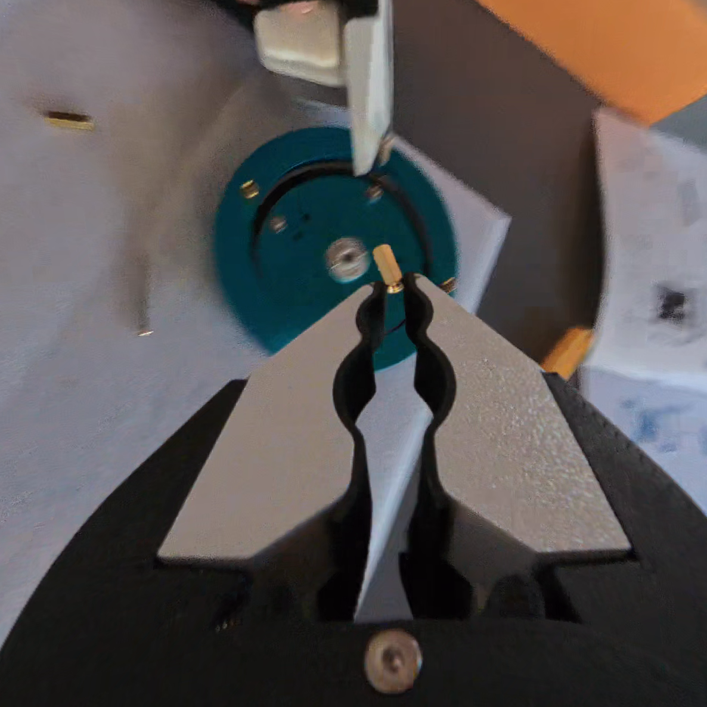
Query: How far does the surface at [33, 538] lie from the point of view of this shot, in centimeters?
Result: 20.3 cm
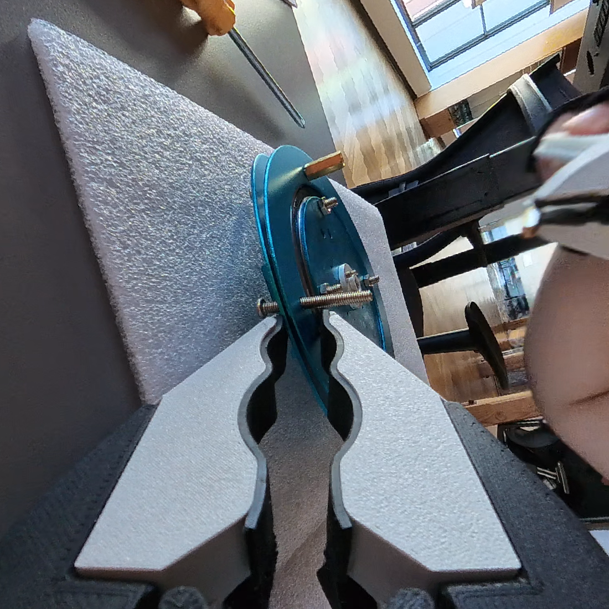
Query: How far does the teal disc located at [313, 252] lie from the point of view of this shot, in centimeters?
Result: 17.0 cm
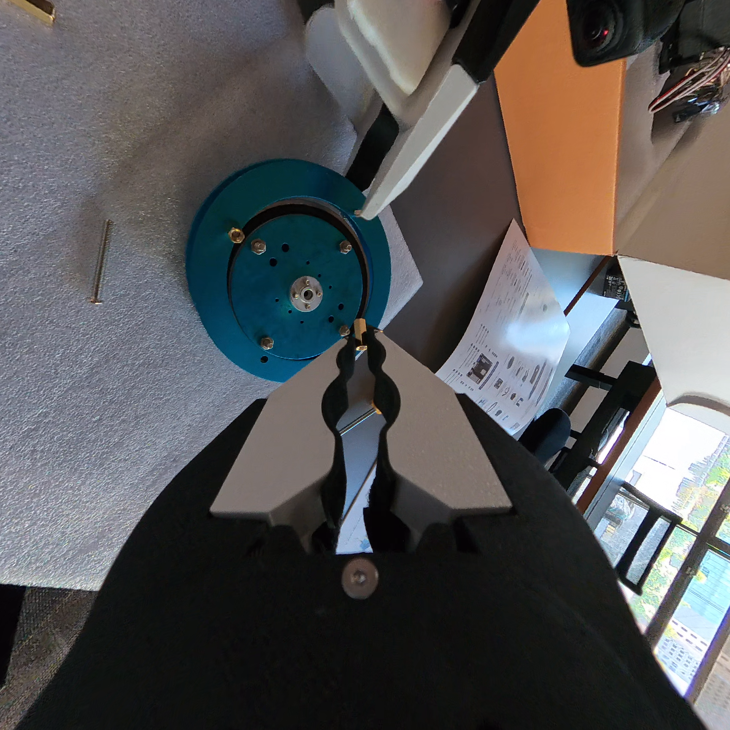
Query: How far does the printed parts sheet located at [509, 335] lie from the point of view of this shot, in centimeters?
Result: 36.7 cm
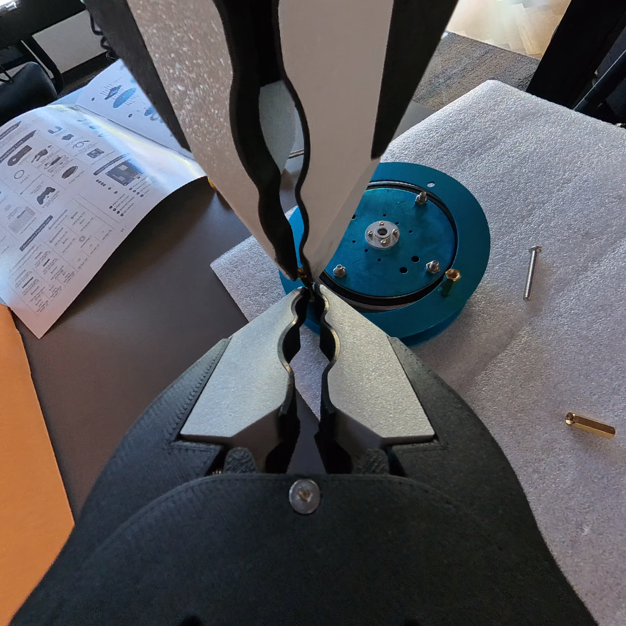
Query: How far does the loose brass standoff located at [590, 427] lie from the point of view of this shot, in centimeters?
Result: 11.8 cm
